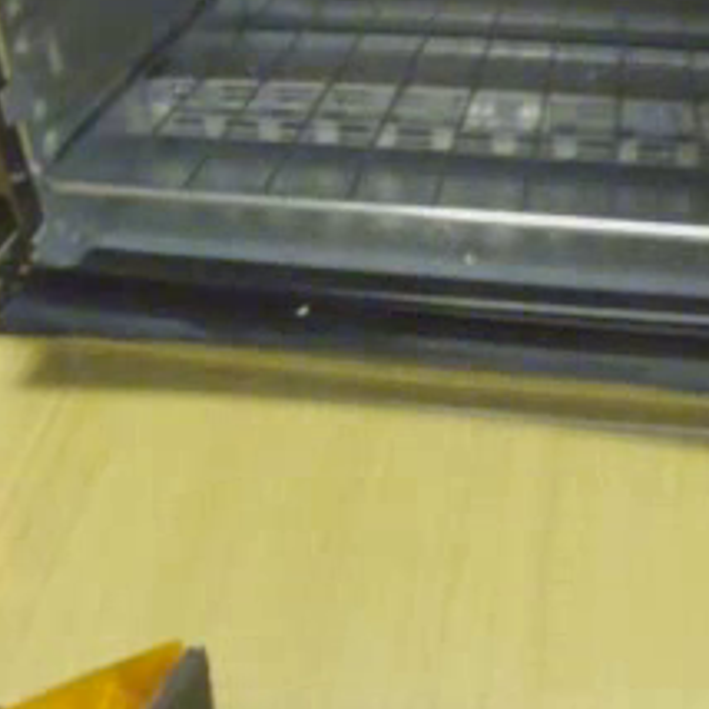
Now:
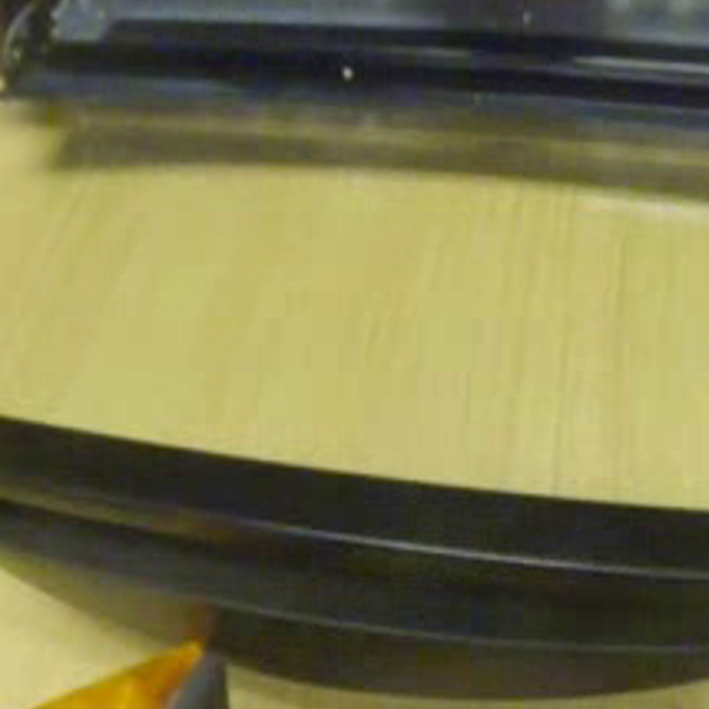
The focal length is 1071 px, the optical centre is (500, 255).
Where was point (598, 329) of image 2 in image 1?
[523, 555]
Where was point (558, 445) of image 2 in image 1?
[484, 661]
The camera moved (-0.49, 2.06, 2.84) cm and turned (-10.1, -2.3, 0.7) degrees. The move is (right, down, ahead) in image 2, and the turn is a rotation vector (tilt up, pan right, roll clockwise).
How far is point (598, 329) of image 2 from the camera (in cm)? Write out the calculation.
In image 1: (523, 555)
Lens distortion: too large to triangulate
Depth ≈ 24.5 cm
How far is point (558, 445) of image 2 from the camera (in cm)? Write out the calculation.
In image 1: (484, 661)
Lens distortion: too large to triangulate
Depth ≈ 21.8 cm
